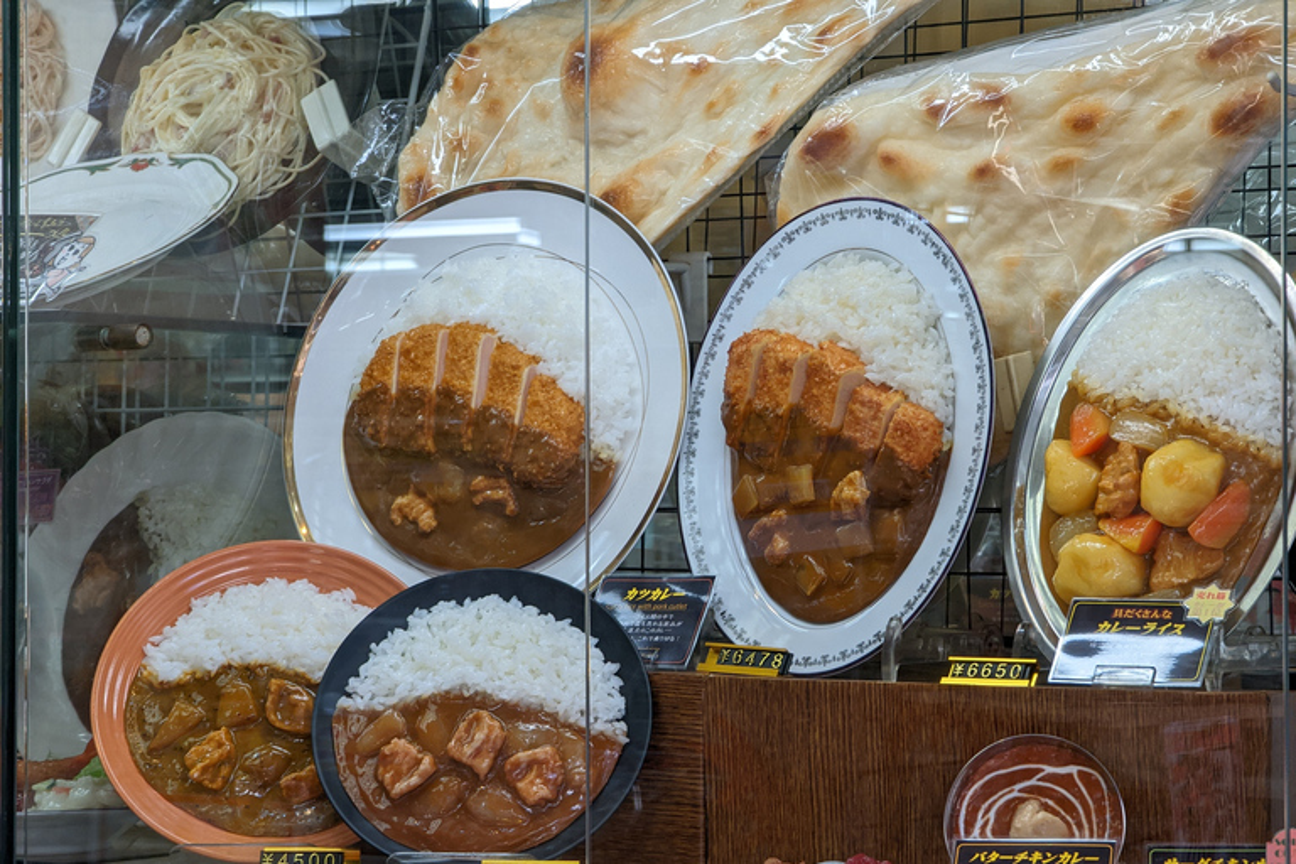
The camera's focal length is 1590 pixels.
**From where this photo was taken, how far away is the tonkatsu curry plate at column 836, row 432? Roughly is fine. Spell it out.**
Nine hundred twenty-two millimetres

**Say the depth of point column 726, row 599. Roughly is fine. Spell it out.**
Nine hundred forty-two millimetres

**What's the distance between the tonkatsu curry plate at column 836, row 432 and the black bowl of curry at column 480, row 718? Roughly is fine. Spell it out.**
Two hundred sixty-four millimetres

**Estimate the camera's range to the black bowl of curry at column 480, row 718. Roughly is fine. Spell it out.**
Nine hundred fifteen millimetres

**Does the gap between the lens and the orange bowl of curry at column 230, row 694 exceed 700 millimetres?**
Yes

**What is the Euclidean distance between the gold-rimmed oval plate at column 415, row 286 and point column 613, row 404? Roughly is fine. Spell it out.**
One hundred fifty-four millimetres

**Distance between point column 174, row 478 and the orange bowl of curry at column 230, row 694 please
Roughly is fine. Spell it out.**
One hundred fifty-five millimetres

